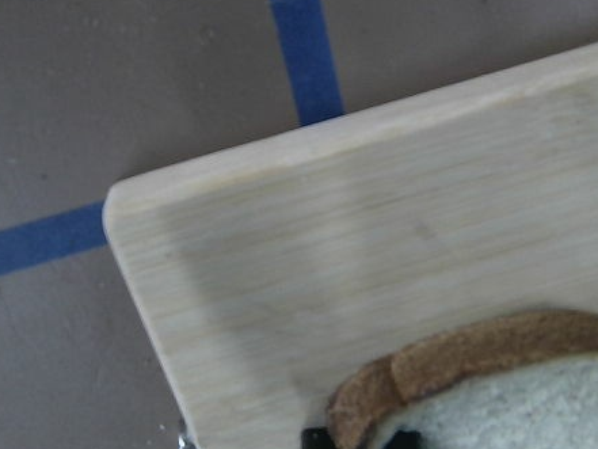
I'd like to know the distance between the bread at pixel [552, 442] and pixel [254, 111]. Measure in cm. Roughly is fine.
10 cm
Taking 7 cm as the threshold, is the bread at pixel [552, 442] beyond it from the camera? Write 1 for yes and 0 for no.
1
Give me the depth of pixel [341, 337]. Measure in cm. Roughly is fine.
14 cm
